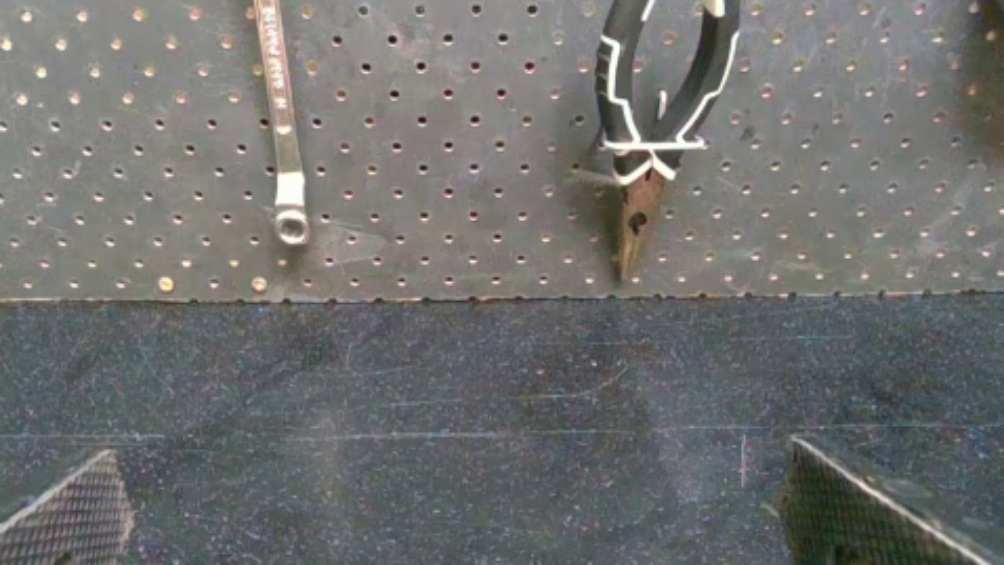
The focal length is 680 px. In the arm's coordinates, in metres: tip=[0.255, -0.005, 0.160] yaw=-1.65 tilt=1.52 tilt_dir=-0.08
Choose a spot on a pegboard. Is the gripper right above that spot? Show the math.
Pegboard: at (28, 152)
Spot straight below the gripper: below the picture
Error right in the picture ≈ -0.221 m
Error up in the picture ≈ 0.238 m
Picture right, in the arm's axes = (cos(yaw), sin(yaw)) = (cos(-1.65), sin(-1.65)) = (-0.079, -0.997)
Picture up, in the arm's axes = (-sin(yaw), cos(yaw)) = (0.997, -0.079)
Move = error right × picture right + error up × picture up = -0.221 × (-0.079, -0.997) + 0.238 × (0.997, -0.079) = (0.255, 0.202) m
Target = tip + move = (0.255, -0.005) + (0.255, 0.202) = (0.510, 0.197) m
Distance to move = √(0.255² + 0.202²) = 0.325 m
Lined up (within 0.02 m)? 0.325 ≥ 0.02, so no
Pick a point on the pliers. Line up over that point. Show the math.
Pliers: at (650, 137)
Spot straight below the gripper: below the picture
Error right in the picture ≈ 0.084 m
Error up in the picture ≈ 0.235 m
Picture right, in the arm's axes = (cos(yaw), sin(yaw)) = (cos(-1.65), sin(-1.65)) = (-0.079, -0.997)
Picture up, in the arm's axes = (-sin(yaw), cos(yaw)) = (0.997, -0.079)
Move = error right × picture right + error up × picture up = 0.084 × (-0.079, -0.997) + 0.235 × (0.997, -0.079) = (0.228, -0.102) m
Target = tip + move = (0.255, -0.005) + (0.228, -0.102) = (0.483, -0.107) m
Distance to move = √(0.228² + (-0.102)²) = 0.250 m
Lined up to begin with (within 0.02 m)? 0.250 ≥ 0.02, so no
